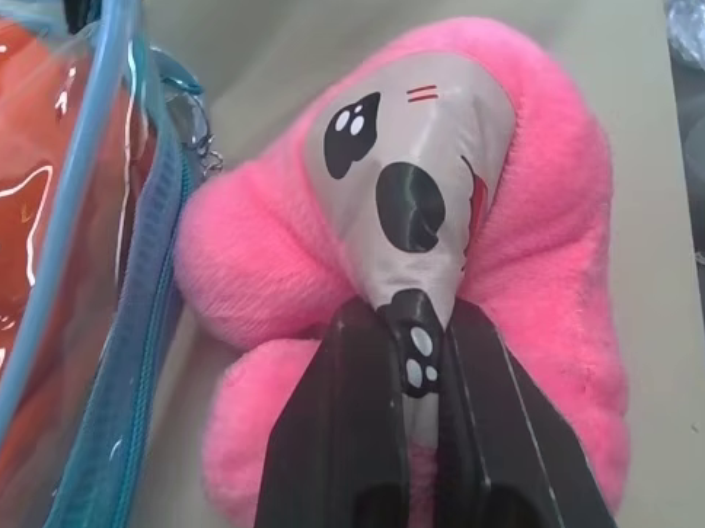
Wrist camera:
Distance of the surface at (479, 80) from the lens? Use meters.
0.094 meters.
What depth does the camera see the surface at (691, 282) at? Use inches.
Maybe 5.7 inches.
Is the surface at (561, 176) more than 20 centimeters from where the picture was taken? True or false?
False
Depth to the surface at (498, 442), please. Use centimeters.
6.1 centimeters.
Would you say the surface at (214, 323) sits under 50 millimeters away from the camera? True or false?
False
